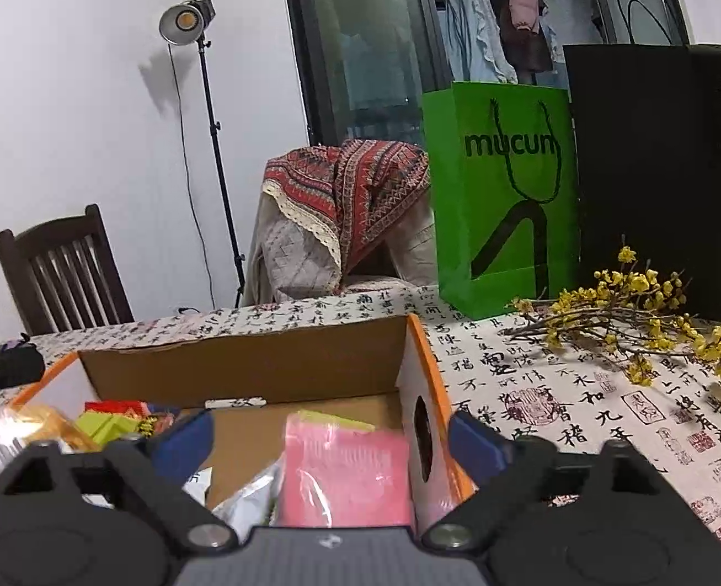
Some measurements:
[request] Hey, which is nearer the camera, point (634, 318) or point (285, 319)?
[reply] Point (634, 318).
[request] Hey, which is nearer the camera, point (334, 245) or point (626, 373)?
[reply] Point (626, 373).
[request] Hey, which is nearer the camera, point (614, 65) or point (288, 42)?
[reply] Point (614, 65).
[request] Depth of point (70, 356) from the viewer? Roughly is fine.
[reply] 33 cm.
[request] Point (285, 319) and point (334, 245): distance? Roughly is fine.
[reply] 49 cm.
